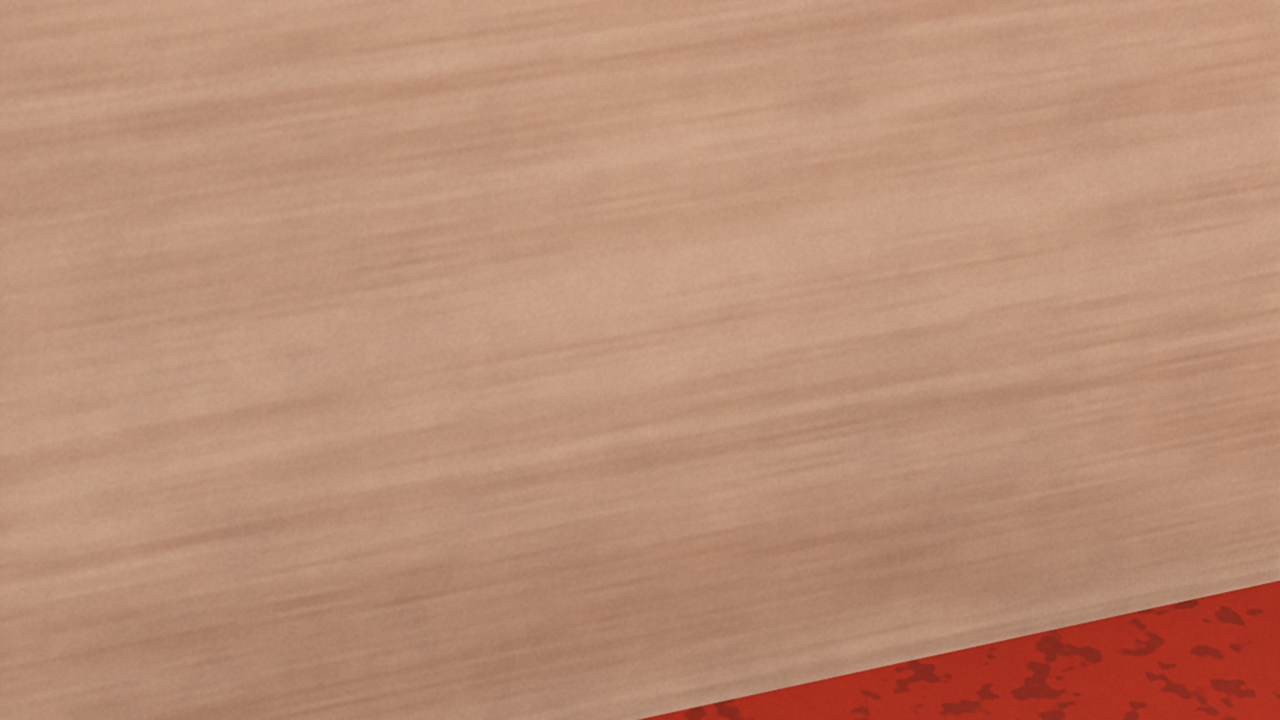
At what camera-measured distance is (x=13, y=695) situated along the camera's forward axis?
579 mm

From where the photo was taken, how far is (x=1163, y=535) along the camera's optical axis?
0.659m

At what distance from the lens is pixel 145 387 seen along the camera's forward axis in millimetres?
560

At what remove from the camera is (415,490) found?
1.934ft

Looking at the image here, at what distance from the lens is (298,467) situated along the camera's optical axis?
1.898ft

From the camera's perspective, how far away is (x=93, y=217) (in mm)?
542

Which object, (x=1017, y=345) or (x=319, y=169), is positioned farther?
(x=1017, y=345)

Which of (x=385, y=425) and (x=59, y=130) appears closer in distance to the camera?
(x=59, y=130)

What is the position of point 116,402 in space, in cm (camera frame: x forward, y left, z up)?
(55.9, 8.1, -0.7)

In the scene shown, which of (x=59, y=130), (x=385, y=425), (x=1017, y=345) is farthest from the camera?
(x=1017, y=345)

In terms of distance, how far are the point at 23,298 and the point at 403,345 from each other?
6.3 cm

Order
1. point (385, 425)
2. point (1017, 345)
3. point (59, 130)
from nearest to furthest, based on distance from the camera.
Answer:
1. point (59, 130)
2. point (385, 425)
3. point (1017, 345)

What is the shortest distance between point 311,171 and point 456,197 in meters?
0.025

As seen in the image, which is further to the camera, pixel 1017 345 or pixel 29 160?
pixel 1017 345

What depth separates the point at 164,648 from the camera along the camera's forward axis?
58.6cm

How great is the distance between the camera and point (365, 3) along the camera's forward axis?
542mm

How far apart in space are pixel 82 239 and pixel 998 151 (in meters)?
0.155

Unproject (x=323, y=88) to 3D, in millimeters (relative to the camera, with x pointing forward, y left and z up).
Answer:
(546, 48, 41)

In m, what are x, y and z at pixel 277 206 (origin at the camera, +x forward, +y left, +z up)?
(0.553, 0.055, 0.023)

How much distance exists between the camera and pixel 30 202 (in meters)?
0.537

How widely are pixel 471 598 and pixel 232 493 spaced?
5.0 centimetres

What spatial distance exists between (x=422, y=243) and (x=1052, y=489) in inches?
5.42
